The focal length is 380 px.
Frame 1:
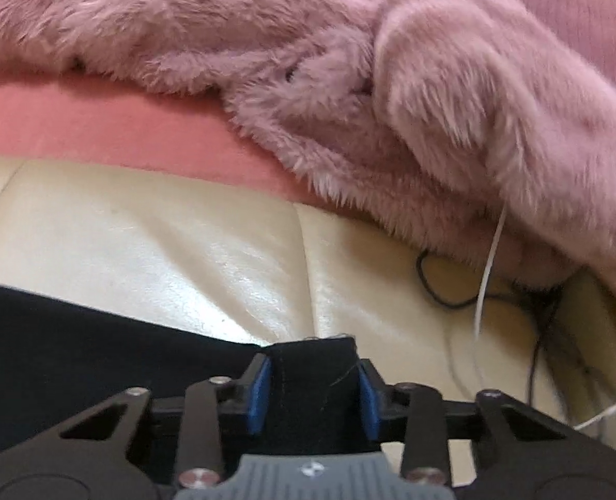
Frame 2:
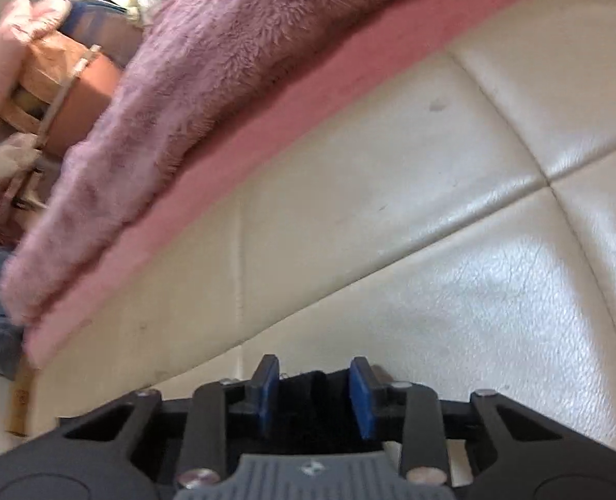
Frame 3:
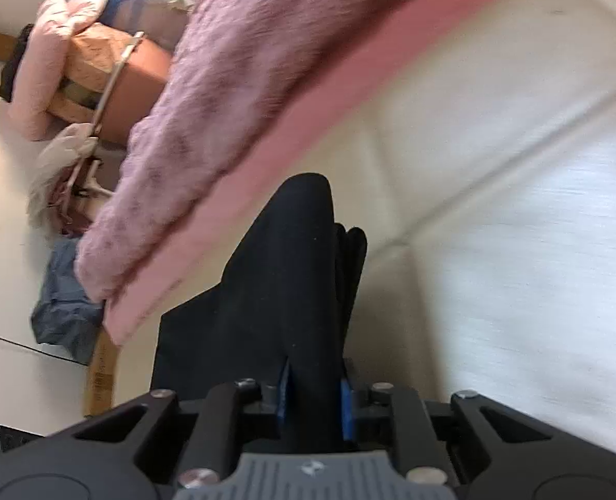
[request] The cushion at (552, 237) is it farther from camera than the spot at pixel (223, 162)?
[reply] no
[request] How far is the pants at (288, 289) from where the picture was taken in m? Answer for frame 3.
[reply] 0.148m
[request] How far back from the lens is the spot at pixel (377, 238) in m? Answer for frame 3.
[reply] 0.238m
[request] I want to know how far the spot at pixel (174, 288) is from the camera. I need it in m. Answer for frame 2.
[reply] 0.321m
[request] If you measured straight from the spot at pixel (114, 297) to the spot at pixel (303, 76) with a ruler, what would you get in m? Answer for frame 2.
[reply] 0.347m
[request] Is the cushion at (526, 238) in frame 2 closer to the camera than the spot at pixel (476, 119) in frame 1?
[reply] yes
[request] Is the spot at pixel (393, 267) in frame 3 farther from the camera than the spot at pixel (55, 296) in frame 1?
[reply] yes
